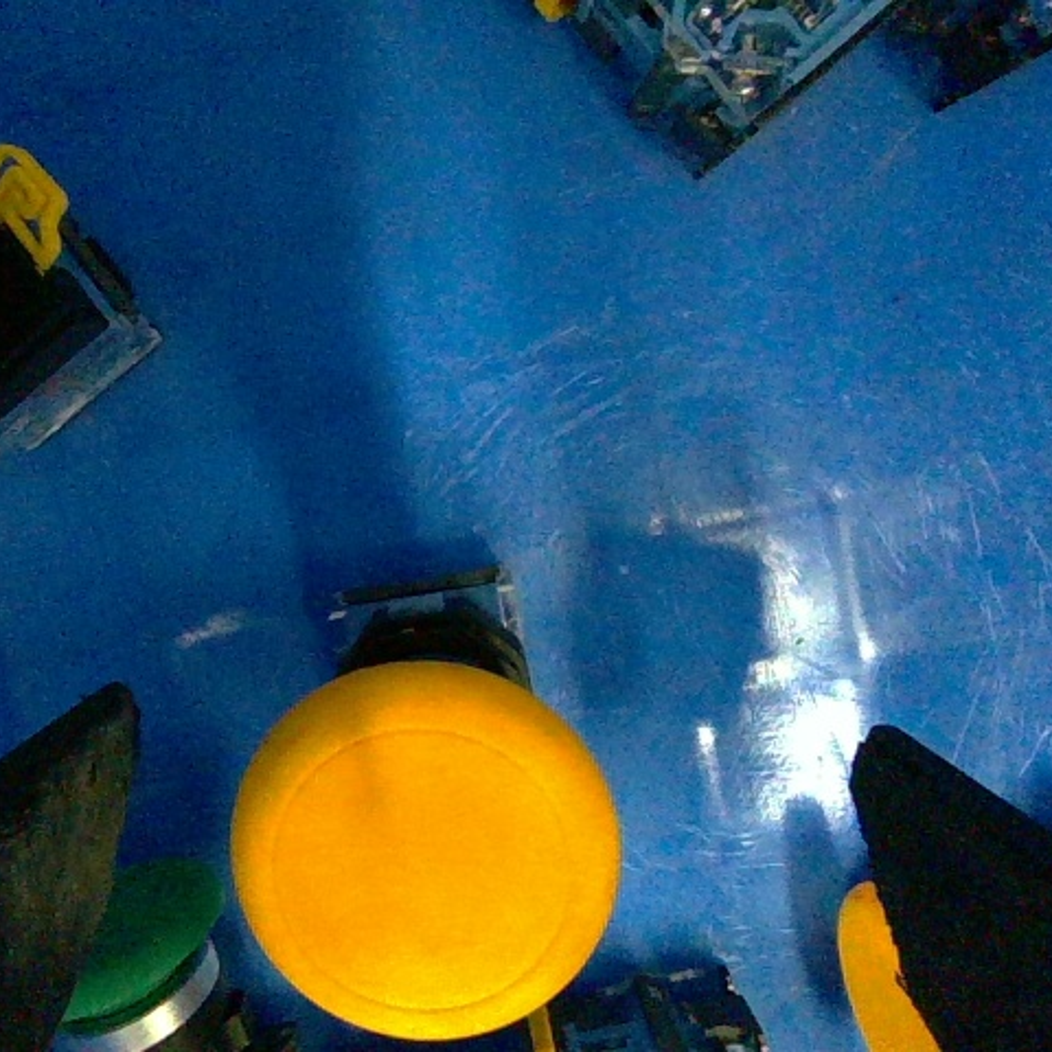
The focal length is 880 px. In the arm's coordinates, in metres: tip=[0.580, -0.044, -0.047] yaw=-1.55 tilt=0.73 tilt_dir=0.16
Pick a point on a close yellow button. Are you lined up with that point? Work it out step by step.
Close yellow button: at (428, 838)
Going straight down, the gripper lands at: (488, 723)
Gap right in the picture ≈ -0.004 m
Gap up in the picture ≈ -0.011 m
Picture right, in the arm's axes = (cos(yaw), sin(yaw)) = (cos(-1.55), sin(-1.55)) = (0.021, -1.000)
Picture up, in the arm's axes = (-sin(yaw), cos(yaw)) = (1.000, 0.021)
Move = gap right · picture right + gap up · picture up = -0.004 · (0.021, -1.000) + (-0.011) · (1.000, 0.021) = (-0.011, 0.004) m
Goal = tip + move = (0.580, -0.044) + (-0.011, 0.004) = (0.569, -0.040) m
Distance to move = √((-0.011)² + 0.004²) = 0.012 m
Lined up (within 0.02 m)? 0.012 < 0.02, so yes
